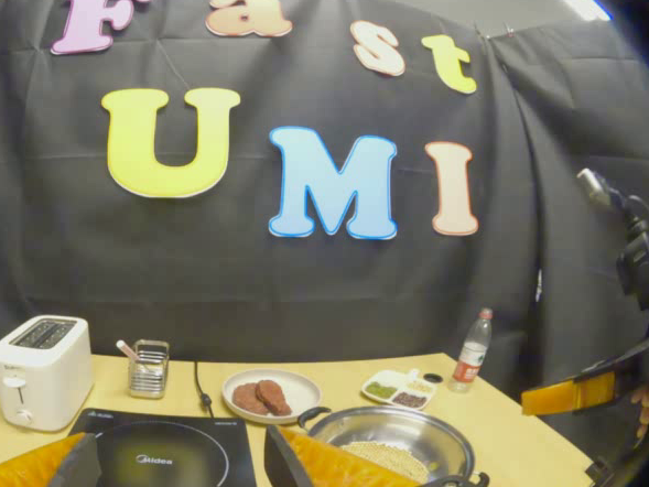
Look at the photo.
Straight-line distance, the pot at [360, 425] to pixel [89, 155] (inches)?
28.4 inches.

Estimate depth: the pot at [360, 425]. In inches, please.
18.0 inches.

Which is closer: pixel [103, 217], pixel [426, 187]?
Pixel [103, 217].

